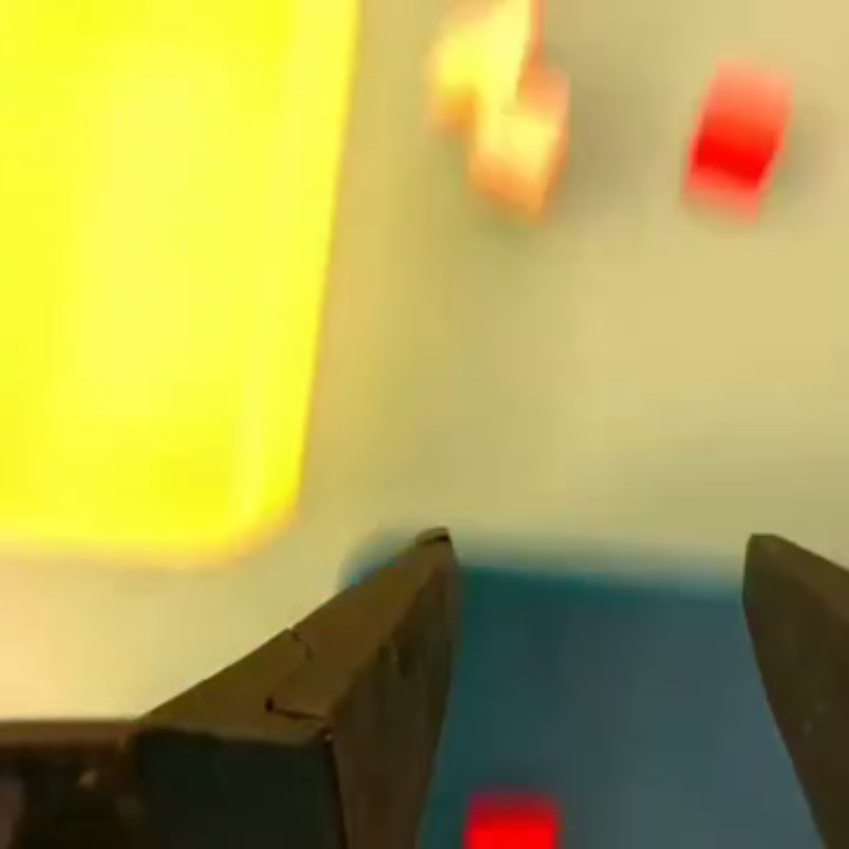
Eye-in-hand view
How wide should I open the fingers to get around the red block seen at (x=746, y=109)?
3.0 cm
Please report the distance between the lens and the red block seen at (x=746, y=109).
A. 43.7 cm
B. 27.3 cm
B. 27.3 cm
